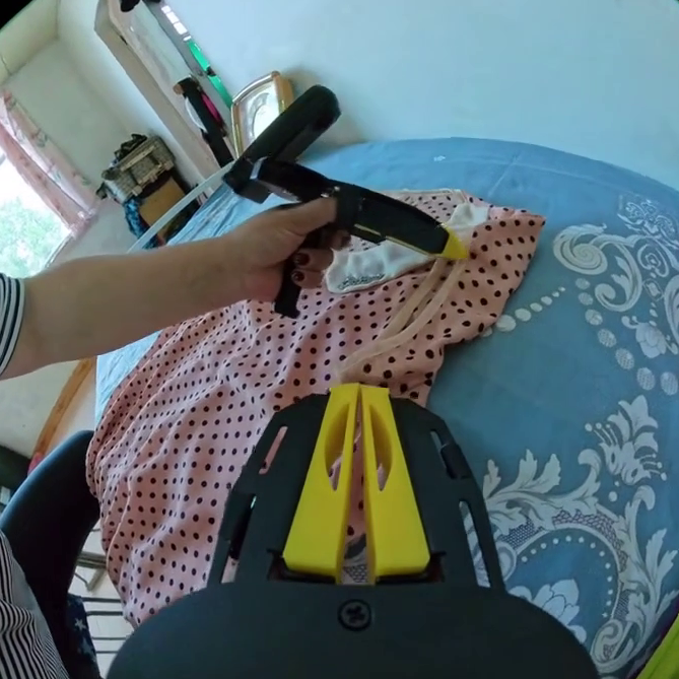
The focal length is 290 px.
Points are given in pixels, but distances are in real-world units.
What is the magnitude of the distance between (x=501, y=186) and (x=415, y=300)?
32.6 centimetres

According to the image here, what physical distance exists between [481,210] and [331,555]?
0.453 meters

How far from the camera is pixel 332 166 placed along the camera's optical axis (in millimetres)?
823

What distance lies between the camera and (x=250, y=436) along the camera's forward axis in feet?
1.002

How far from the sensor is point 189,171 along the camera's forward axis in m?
2.259

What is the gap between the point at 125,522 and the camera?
26.9 centimetres

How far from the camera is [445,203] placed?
0.452 meters

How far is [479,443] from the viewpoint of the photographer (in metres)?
0.206

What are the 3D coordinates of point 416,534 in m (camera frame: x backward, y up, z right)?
(-0.056, -0.046, 0.019)

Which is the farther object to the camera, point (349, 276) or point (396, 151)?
point (396, 151)

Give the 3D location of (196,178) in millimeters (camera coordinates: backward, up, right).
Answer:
(-2306, 1544, -1318)

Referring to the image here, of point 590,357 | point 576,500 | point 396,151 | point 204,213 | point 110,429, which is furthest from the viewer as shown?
point 204,213

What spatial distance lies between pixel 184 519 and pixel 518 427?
35.9 cm

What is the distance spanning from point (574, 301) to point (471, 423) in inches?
7.38

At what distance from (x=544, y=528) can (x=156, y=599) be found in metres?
0.412

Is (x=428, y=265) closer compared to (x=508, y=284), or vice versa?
(x=508, y=284)

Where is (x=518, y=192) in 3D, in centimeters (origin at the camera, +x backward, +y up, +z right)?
(-40.2, 26.6, 29.3)

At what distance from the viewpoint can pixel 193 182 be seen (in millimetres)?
2434

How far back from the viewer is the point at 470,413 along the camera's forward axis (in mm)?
226

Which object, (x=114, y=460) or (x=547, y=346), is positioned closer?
(x=547, y=346)

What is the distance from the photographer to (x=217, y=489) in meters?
0.277

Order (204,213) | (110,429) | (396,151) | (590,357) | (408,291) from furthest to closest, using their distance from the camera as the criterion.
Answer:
(204,213)
(396,151)
(110,429)
(408,291)
(590,357)

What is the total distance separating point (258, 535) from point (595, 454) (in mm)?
248
